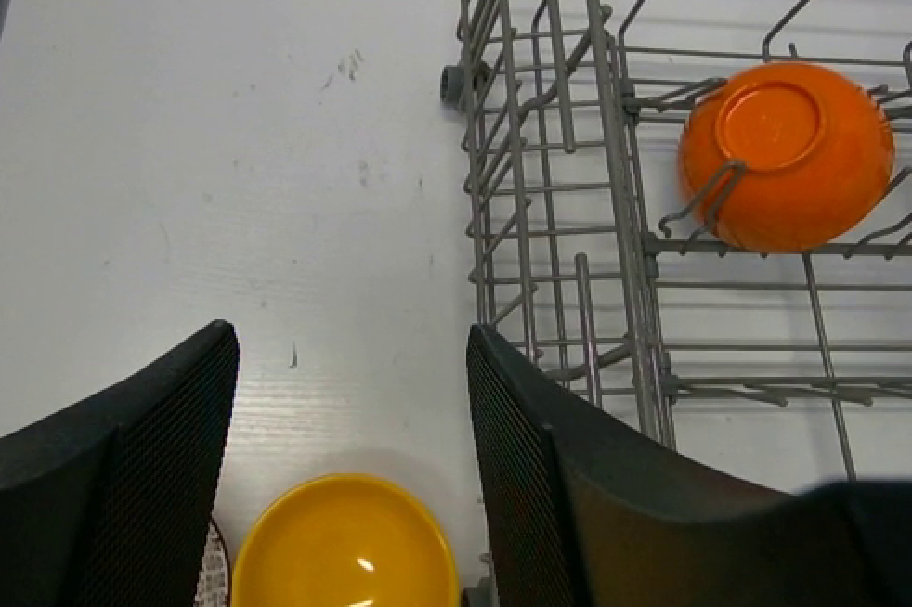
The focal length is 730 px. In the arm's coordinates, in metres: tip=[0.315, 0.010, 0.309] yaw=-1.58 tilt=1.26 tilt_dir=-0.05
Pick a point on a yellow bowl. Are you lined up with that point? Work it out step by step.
Yellow bowl: pixel (346, 585)
Spot straight below the gripper: (318, 467)
Offset right in the picture ≈ 0.017 m
Offset up in the picture ≈ -0.063 m
Picture right, in the arm's axes = (cos(yaw), sin(yaw)) = (cos(-1.58), sin(-1.58)) = (-0.009, -1.000)
Picture up, in the arm's axes = (-sin(yaw), cos(yaw)) = (1.000, -0.009)
Move = offset right × picture right + offset up × picture up = 0.017 × (-0.009, -1.000) + (-0.063) × (1.000, -0.009) = (-0.063, -0.016) m
Target = tip + move = (0.315, 0.010) + (-0.063, -0.016) = (0.252, -0.006) m
Distance to move = √((-0.063)² + (-0.016)²) = 0.065 m
Lined up (within 0.02 m)? 0.065 ≥ 0.02, so no
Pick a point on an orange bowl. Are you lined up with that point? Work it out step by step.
Orange bowl: pixel (808, 134)
Spot straight below the gripper: (318, 467)
Offset right in the picture ≈ 0.253 m
Offset up in the picture ≈ 0.165 m
Picture right, in the arm's axes = (cos(yaw), sin(yaw)) = (cos(-1.58), sin(-1.58)) = (-0.009, -1.000)
Picture up, in the arm's axes = (-sin(yaw), cos(yaw)) = (1.000, -0.009)
Move = offset right × picture right + offset up × picture up = 0.253 × (-0.009, -1.000) + 0.165 × (1.000, -0.009) = (0.163, -0.254) m
Target = tip + move = (0.315, 0.010) + (0.163, -0.254) = (0.478, -0.244) m
Distance to move = √(0.163² + (-0.254)²) = 0.302 m
Lined up (within 0.02 m)? 0.302 ≥ 0.02, so no
